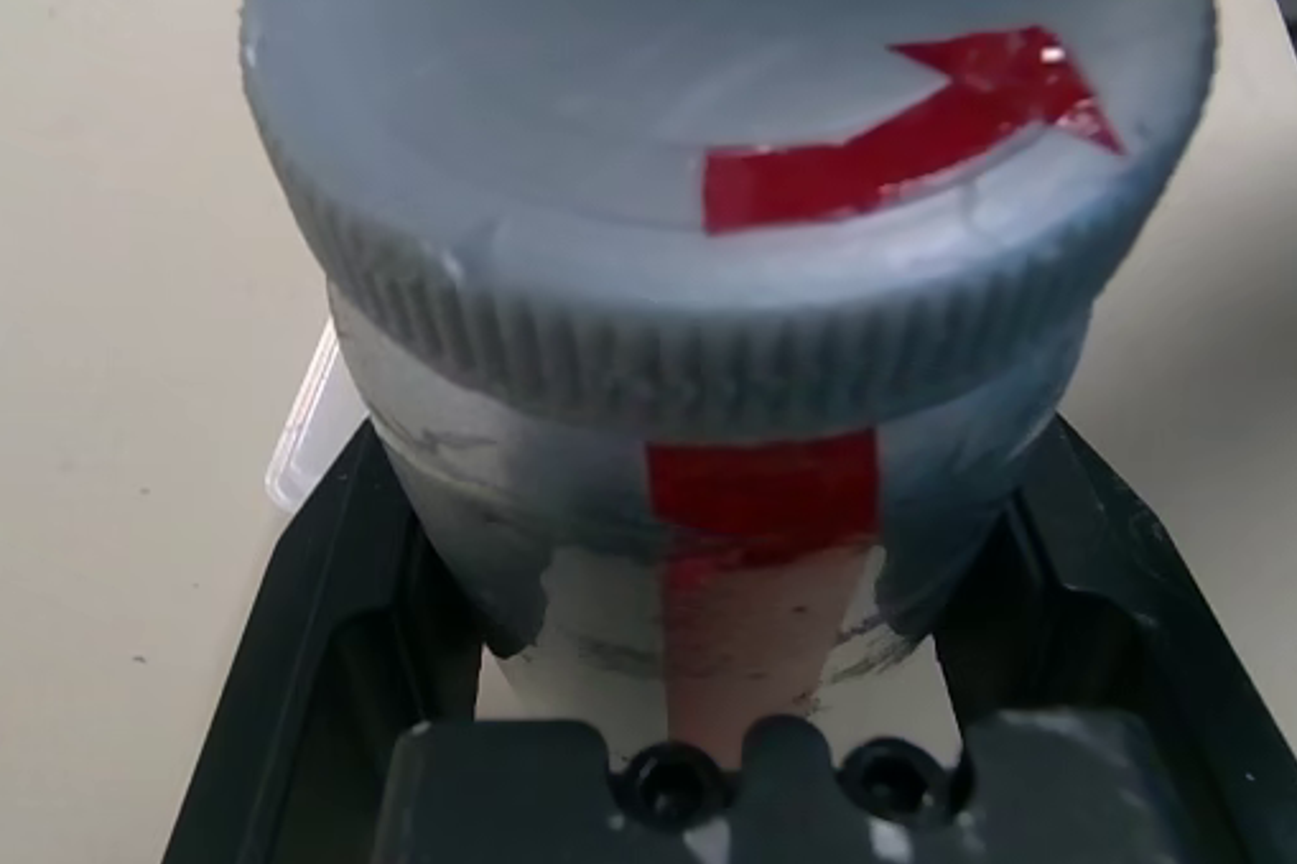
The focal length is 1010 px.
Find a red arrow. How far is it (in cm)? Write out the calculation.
Position in the image: (903, 146)
Edge pixels: (704, 172), (1083, 79)
Size in the image = √((1083 − 704)² + (172 − 79)²) = 390 px
True size ≈ 2.1 cm
Depth = focal length × true size ÷ size in the image = 1010 × 2.1 ÷ 390 = 5.4 cm
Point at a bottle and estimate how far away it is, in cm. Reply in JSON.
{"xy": [699, 549], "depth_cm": 6.5}
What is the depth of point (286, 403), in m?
0.271
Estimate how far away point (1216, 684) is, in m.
0.074
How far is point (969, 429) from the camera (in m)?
0.062
